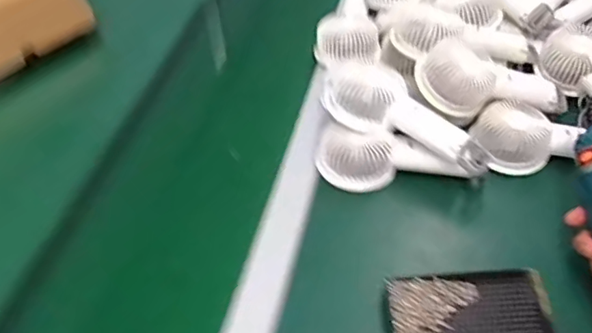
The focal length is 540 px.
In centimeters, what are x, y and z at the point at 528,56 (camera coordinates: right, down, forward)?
(28.6, -13.2, 66.2)

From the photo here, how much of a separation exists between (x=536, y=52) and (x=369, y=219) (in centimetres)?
32.4

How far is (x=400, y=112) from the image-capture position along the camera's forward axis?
22.23 inches

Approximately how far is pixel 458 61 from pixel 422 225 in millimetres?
185

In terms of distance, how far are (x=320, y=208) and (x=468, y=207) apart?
15.6cm

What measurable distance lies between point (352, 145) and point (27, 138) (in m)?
0.423

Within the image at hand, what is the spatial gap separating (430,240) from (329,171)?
13.1 cm

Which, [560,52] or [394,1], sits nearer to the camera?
[560,52]

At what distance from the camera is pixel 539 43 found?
68.6 cm

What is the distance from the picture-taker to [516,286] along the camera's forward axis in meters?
0.459

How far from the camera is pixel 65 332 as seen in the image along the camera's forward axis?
62.9 centimetres

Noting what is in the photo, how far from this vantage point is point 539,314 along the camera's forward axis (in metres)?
0.436

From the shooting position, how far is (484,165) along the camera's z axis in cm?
57.8

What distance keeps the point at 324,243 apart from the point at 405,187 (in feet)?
0.358

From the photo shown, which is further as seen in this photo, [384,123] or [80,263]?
[80,263]

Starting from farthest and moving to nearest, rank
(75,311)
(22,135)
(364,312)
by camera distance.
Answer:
(22,135) → (75,311) → (364,312)

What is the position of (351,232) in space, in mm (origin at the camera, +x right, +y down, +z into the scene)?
(60, 70, 554)

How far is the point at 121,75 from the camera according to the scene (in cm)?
80.9

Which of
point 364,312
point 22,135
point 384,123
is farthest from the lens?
point 22,135

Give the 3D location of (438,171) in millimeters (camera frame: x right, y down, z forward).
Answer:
(154, 6, 570)

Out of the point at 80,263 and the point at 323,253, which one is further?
the point at 80,263

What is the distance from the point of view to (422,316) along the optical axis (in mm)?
447

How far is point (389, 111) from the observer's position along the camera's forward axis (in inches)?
22.44
